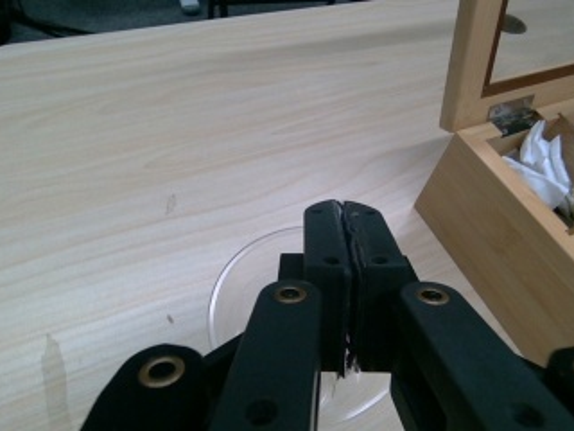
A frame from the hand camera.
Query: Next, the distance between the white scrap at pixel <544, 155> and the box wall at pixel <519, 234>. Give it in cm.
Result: 5.4
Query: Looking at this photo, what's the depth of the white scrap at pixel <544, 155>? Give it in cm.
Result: 21.9
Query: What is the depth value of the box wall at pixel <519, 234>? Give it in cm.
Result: 20.3
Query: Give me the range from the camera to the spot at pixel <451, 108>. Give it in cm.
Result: 22.3
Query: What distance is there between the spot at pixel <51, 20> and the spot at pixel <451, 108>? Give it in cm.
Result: 174.6
